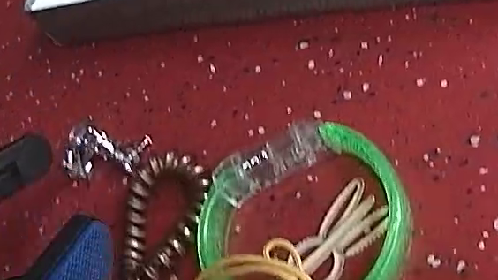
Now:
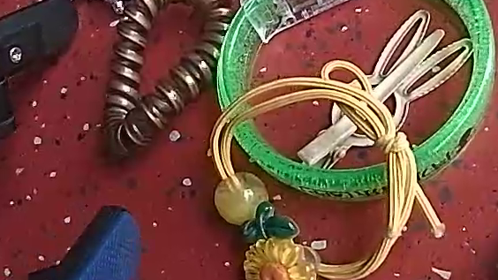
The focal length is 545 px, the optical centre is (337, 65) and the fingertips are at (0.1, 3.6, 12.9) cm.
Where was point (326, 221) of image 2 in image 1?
out of view
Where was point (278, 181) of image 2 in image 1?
out of view
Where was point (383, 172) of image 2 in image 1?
out of view
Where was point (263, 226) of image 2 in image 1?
out of view
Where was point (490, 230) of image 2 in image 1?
out of view
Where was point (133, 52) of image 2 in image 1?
[138, 215]
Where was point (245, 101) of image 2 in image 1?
[210, 271]
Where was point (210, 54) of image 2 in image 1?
[193, 221]
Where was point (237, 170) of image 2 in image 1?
out of view
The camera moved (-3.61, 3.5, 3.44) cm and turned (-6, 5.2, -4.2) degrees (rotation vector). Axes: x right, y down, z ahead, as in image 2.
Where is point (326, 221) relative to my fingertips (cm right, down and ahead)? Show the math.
Same point in image 1: out of view, so can't triangulate
Depth by eye: about 13.2 cm
Right of the camera = (x - centre x) * depth / focal length = (326 - 337) * 13.2 / 545 = -0.3 cm
Down from the camera = (y - centre y) * depth / focal length = (221 - 65) * 13.2 / 545 = 3.8 cm
Offset = (right, down, depth) - fingertips = (-0.3, 3.8, 13.2) - (0.1, 3.6, 12.9) = (-0.4, 0.2, 0.3) cm
Between the fingers? yes
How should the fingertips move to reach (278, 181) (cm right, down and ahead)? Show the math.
Same point in image 1: out of view, so can't triangulate
Depth by eye: about 14.0 cm
Right of the camera = (x - centre x) * depth / focal length = (278 - 337) * 14.0 / 545 = -1.5 cm
Down from the camera = (y - centre y) * depth / focal length = (181 - 65) * 14.0 / 545 = 3.0 cm
Offset = (right, down, depth) - fingertips = (-1.5, 3.0, 14.0) - (0.1, 3.6, 12.9) = (-1.6, -0.6, 1.1) cm
Between the fingers? maybe
